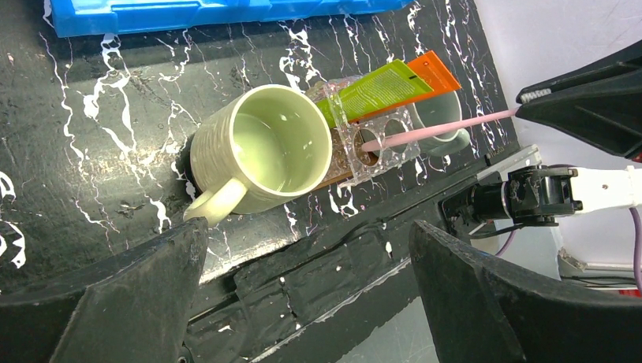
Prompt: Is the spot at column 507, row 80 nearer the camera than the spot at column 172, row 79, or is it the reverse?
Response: The spot at column 172, row 79

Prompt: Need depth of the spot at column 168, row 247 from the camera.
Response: 107 mm

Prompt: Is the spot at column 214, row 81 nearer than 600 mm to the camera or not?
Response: Yes

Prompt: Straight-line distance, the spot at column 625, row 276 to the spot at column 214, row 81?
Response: 852 mm

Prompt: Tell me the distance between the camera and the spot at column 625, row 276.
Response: 693 mm

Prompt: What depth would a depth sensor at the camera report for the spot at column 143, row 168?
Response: 308 mm

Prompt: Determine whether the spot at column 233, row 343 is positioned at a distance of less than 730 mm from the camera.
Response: Yes

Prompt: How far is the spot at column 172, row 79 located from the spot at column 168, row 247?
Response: 279 mm

